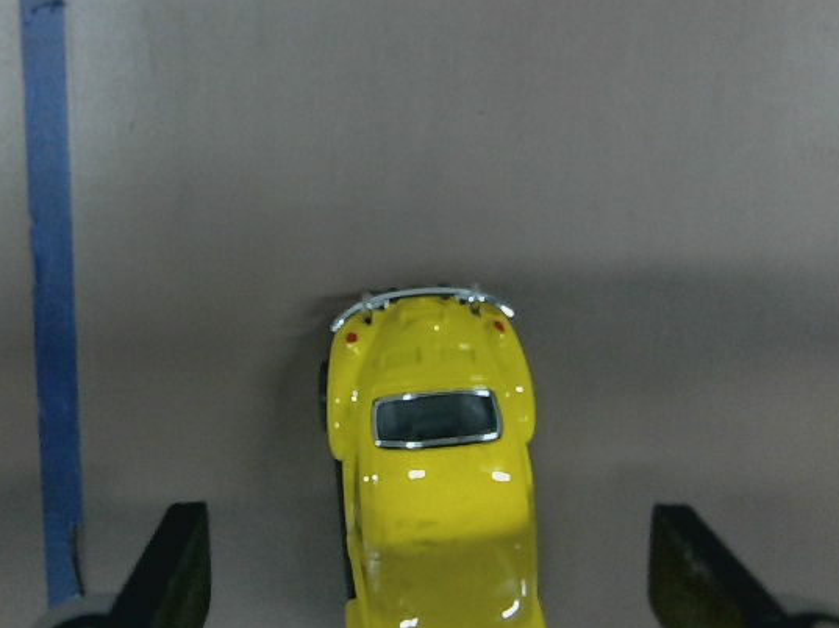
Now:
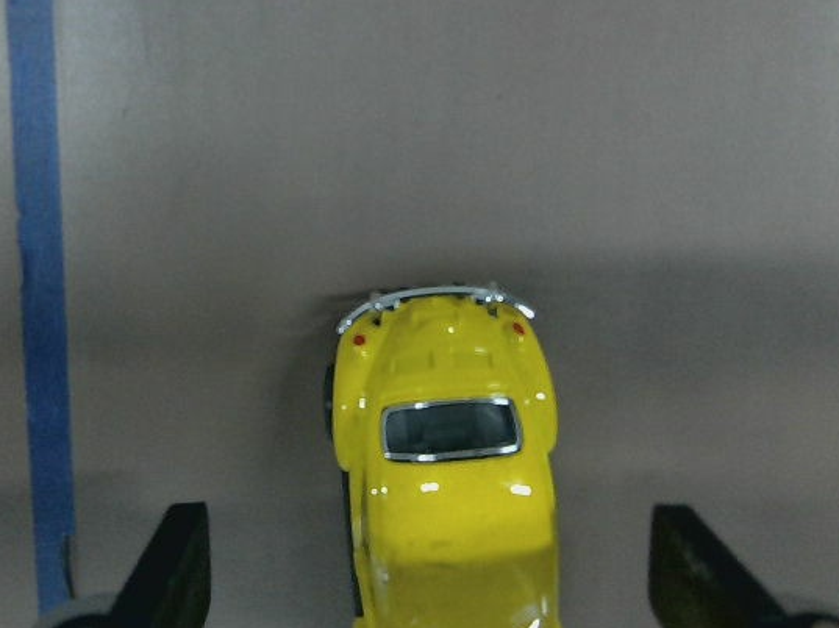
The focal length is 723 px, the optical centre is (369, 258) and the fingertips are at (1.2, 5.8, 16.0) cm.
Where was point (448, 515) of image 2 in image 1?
[433, 498]
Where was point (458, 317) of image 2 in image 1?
[443, 316]
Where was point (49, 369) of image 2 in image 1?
[59, 367]
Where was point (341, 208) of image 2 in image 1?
[334, 215]
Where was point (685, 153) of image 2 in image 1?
[654, 166]
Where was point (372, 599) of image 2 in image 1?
[364, 579]
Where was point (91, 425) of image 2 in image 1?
[98, 420]
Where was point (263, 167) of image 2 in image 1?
[261, 178]
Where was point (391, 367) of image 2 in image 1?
[381, 362]
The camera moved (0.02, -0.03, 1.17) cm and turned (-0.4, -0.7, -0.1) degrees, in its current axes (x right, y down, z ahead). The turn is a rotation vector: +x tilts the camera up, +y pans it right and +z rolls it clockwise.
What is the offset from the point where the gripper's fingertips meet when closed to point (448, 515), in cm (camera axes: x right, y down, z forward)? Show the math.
In image 1: (433, 498)
Lens distortion: small
With the camera's turn undone = (433, 498) rotated by (0.4, 0.7, 0.1) degrees = (441, 493)
Parallax in y = 493 - 515 = -22 px
Pixels from centre = 493 - 258 = 235 px
Depth = (focal length × move down - pixels from centre × move ahead) / parallax = (723 × (-0.03) - 235 × 1.17) / (-22) = (-21.69 - 274.95) / (-22) = -296.64 / (-22) = 13.5 cm
Right of the camera = (x - centre x) × depth / focal length = (448 - 369) × 13.5 / 723 = 1.5 cm
Down from the camera = (y - centre y) × depth / focal length = (515 - 258) × 13.5 / 723 = 4.8 cm
Offset = (right, down, depth) - fingertips = (1.5, 4.8, 13.5) - (1.2, 5.8, 16.0) = (0.3, -1.0, -2.5) cm
If I closed now, would that point be between the fingertips? maybe
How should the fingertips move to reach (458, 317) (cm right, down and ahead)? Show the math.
In image 1: (443, 316)
Lens distortion: small
With the camera's turn undone = (443, 316) rotated by (0.4, 0.7, 0.1) degrees = (452, 311)
Parallax in x = 452 - 458 = -6 px, too small to triangulate
Depth by eye ≈ 14.8 cm
Right of the camera = (x - centre x) × depth / focal length = (458 - 369) × 14.8 / 723 = 1.8 cm
Down from the camera = (y - centre y) × depth / focal length = (317 - 258) × 14.8 / 723 = 1.2 cm
Offset = (right, down, depth) - fingertips = (1.8, 1.2, 14.8) - (1.2, 5.8, 16.0) = (0.6, -4.6, -1.2) cm
If I closed now, would that point be between the fingertips? no
